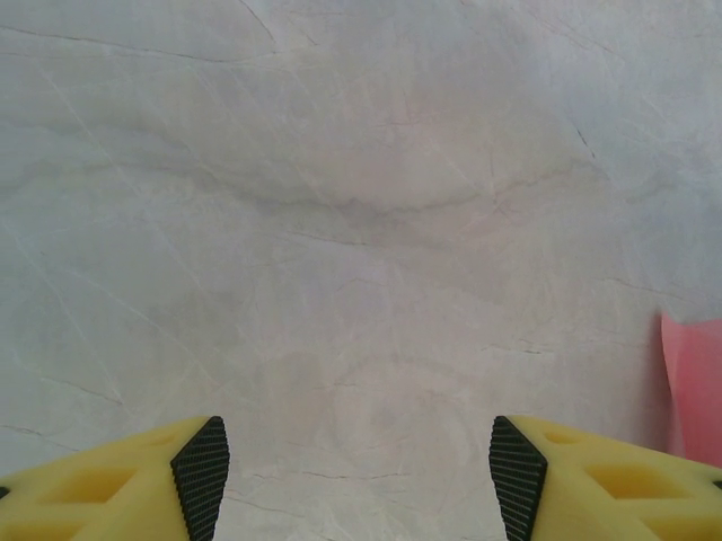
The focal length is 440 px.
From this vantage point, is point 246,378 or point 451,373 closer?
point 246,378

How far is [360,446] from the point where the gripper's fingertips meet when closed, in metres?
0.086

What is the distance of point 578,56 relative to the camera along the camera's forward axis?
23.4cm

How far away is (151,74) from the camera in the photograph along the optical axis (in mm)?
160

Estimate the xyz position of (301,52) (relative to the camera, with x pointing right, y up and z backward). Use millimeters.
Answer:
(-22, 90, -181)

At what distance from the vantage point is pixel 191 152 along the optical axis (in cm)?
16.2

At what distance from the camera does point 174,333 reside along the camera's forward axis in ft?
0.505

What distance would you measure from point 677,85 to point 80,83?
308 mm

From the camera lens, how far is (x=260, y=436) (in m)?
0.160

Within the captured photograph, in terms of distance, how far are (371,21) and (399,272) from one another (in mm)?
111

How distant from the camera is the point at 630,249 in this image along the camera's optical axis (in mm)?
232

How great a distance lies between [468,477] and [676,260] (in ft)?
0.556

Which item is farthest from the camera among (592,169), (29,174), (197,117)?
(592,169)

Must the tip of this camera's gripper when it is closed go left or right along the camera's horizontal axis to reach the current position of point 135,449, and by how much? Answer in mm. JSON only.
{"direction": "left", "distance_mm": 38}

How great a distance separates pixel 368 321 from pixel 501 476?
0.096m

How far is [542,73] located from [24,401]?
259mm

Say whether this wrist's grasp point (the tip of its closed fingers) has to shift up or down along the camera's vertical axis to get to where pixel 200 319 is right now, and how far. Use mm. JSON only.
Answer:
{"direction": "up", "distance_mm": 18}

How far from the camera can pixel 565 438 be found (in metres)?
0.076

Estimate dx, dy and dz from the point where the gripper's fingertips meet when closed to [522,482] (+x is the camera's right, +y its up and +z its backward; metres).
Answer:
(0.029, -0.002, 0.016)

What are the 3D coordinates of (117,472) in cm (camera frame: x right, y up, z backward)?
(-3.7, -3.2, -6.9)

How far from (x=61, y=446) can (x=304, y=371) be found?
0.267 ft

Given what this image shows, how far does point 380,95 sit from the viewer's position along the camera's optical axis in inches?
7.53

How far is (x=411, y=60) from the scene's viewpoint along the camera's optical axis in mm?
198

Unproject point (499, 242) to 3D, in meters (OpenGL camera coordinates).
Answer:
(0.067, 0.013, -0.204)

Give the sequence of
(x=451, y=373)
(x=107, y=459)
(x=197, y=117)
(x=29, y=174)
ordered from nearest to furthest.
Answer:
1. (x=107, y=459)
2. (x=29, y=174)
3. (x=197, y=117)
4. (x=451, y=373)

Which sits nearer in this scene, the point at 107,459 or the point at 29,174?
the point at 107,459

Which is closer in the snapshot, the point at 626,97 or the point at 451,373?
the point at 451,373
